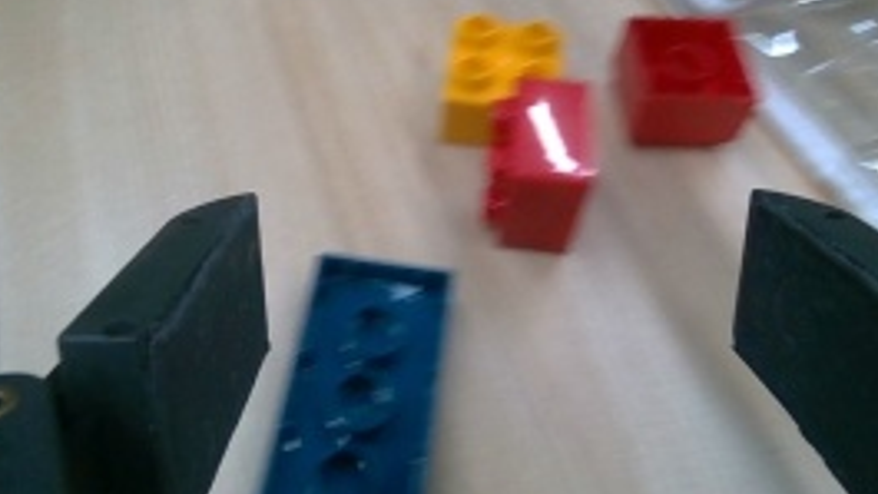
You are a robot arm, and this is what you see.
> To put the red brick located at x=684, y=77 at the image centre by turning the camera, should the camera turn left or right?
Right.
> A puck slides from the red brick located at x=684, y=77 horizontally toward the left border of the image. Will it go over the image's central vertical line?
Yes.
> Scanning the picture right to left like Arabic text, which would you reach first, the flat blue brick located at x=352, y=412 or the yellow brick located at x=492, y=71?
The yellow brick.
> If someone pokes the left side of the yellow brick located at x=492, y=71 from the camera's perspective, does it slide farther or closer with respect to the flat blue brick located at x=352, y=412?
Farther.
